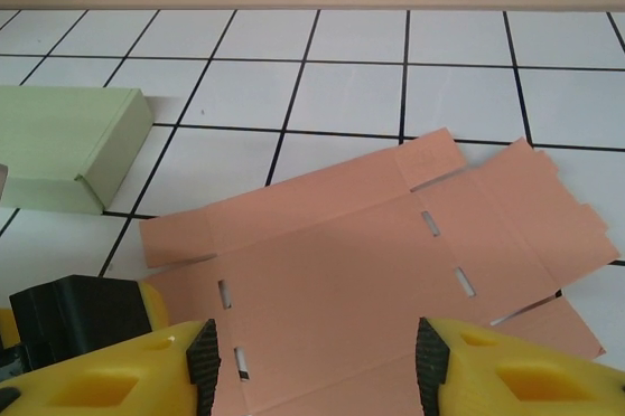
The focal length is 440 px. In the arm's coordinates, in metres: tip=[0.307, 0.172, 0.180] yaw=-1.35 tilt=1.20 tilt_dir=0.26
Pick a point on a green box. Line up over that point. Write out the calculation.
Green box: pixel (68, 142)
Where the gripper would land: below the picture
Offset right in the picture ≈ -0.202 m
Offset up in the picture ≈ 0.213 m
Picture right, in the arm's axes = (cos(yaw), sin(yaw)) = (cos(-1.35), sin(-1.35)) = (0.219, -0.976)
Picture up, in the arm's axes = (-sin(yaw), cos(yaw)) = (0.976, 0.219)
Move = offset right * picture right + offset up * picture up = -0.202 * (0.219, -0.976) + 0.213 * (0.976, 0.219) = (0.164, 0.244) m
New position = tip + move = (0.307, 0.172) + (0.164, 0.244) = (0.471, 0.416) m
Distance to move = sqrt(0.164^2 + 0.244^2) = 0.294 m
Lined up already (within 0.02 m)? 0.294 >= 0.02, so no
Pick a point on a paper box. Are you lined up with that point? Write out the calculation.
Paper box: pixel (318, 275)
Where the gripper would land: below the picture
Offset right in the picture ≈ -0.015 m
Offset up in the picture ≈ 0.113 m
Picture right, in the arm's axes = (cos(yaw), sin(yaw)) = (cos(-1.35), sin(-1.35)) = (0.219, -0.976)
Picture up, in the arm's axes = (-sin(yaw), cos(yaw)) = (0.976, 0.219)
Move = offset right * picture right + offset up * picture up = -0.015 * (0.219, -0.976) + 0.113 * (0.976, 0.219) = (0.107, 0.039) m
New position = tip + move = (0.307, 0.172) + (0.107, 0.039) = (0.414, 0.211) m
Distance to move = sqrt(0.107^2 + 0.039^2) = 0.114 m
Lined up (within 0.02 m)? 0.114 >= 0.02, so no
